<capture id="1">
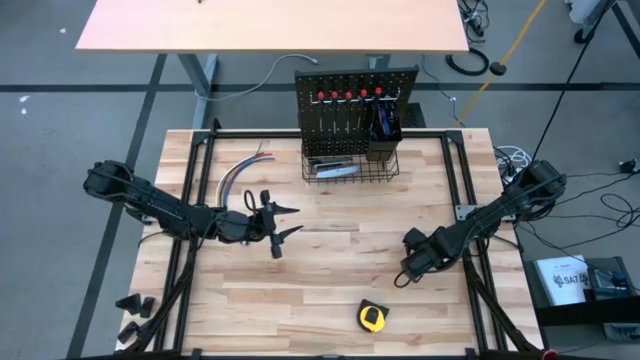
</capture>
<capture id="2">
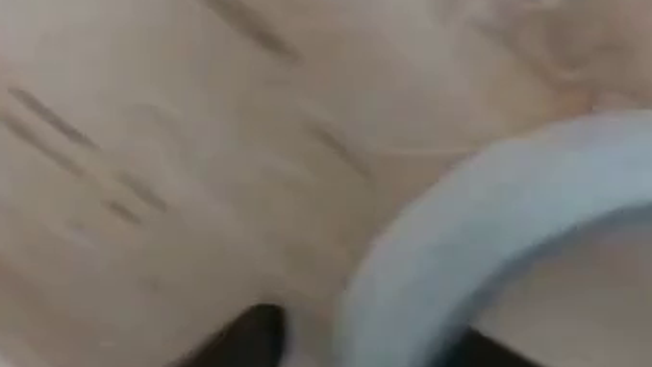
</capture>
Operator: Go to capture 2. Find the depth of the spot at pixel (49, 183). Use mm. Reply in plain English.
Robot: Looks like 75 mm.
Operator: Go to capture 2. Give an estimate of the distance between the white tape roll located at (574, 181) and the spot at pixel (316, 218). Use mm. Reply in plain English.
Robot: It's about 31 mm.
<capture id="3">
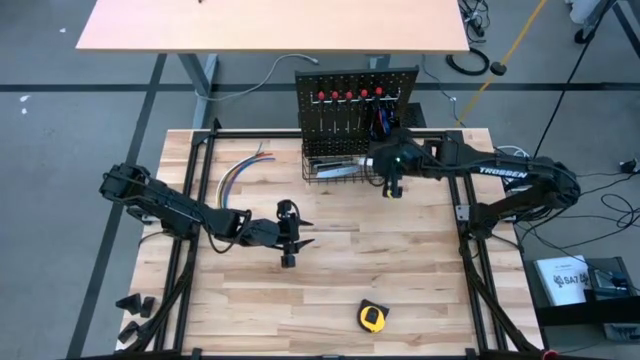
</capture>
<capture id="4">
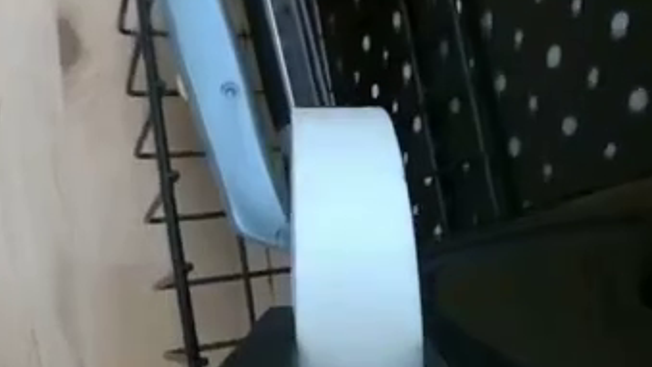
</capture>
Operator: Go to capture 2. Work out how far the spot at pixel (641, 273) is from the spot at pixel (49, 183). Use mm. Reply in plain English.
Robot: Close to 81 mm.
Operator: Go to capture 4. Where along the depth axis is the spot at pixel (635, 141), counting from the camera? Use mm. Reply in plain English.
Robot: Depth: 215 mm.
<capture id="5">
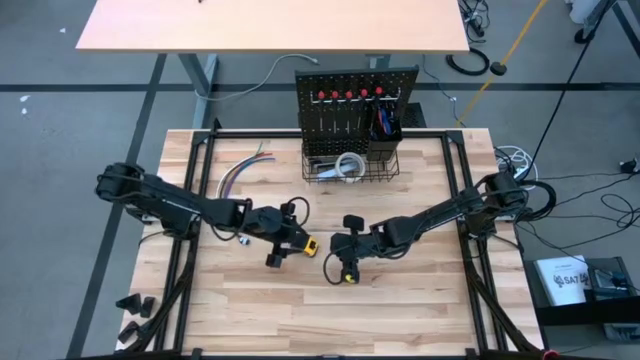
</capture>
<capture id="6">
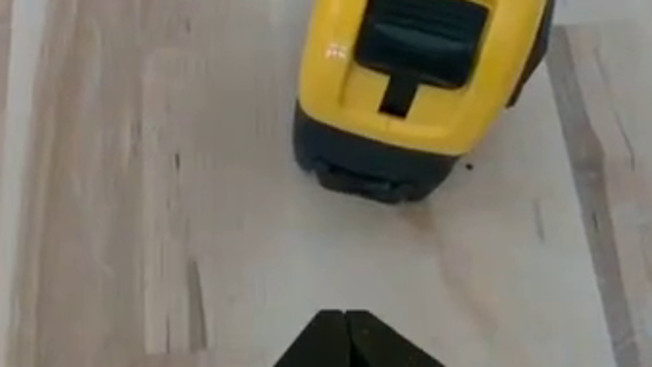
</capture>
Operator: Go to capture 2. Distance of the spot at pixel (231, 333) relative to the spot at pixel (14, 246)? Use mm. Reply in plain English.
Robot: It's about 31 mm.
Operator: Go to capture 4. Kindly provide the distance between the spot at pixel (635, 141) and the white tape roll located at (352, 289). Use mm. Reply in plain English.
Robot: Looks like 164 mm.
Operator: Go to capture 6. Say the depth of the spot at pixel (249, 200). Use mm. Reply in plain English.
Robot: Depth: 187 mm.
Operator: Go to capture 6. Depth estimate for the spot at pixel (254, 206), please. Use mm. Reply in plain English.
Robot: It's 187 mm away.
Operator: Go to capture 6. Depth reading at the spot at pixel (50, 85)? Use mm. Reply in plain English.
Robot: The camera is 197 mm from the spot at pixel (50, 85).
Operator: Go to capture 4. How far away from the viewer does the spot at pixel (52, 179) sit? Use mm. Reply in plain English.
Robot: Its depth is about 279 mm.
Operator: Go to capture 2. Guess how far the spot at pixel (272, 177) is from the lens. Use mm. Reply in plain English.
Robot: It's 76 mm away.
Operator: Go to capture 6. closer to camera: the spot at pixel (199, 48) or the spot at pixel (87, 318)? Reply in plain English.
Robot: The spot at pixel (87, 318), by the look of it.
